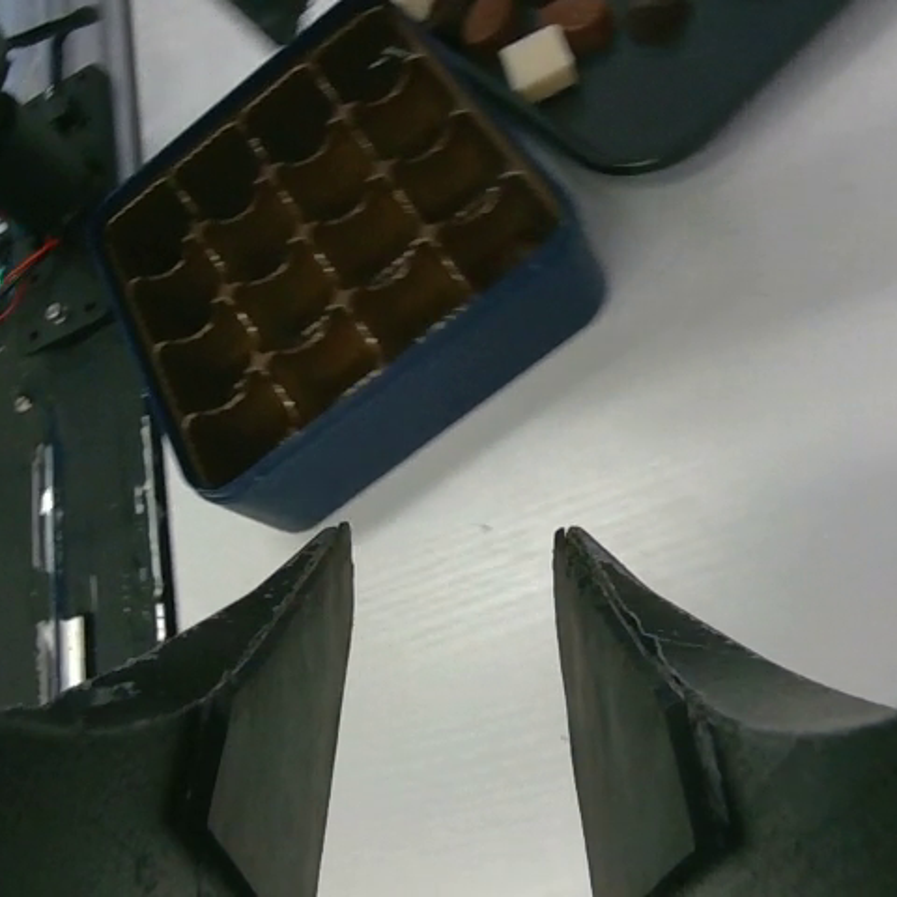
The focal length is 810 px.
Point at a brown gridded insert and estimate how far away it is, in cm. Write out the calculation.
Position in the image: (355, 206)
Edge pixels: (153, 368), (477, 108)
Apparent span = sqrt((477 - 153)^2 + (368 - 108)^2) = 415 px
Real span ≈ 17.6 cm
Depth = focal length * real span / apparent span = 810 * 17.6 / 415 = 34.4 cm
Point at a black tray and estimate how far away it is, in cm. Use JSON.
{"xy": [653, 101], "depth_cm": 35.5}
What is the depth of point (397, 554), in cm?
33.4
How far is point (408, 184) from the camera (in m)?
0.344
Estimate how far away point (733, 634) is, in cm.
27.6
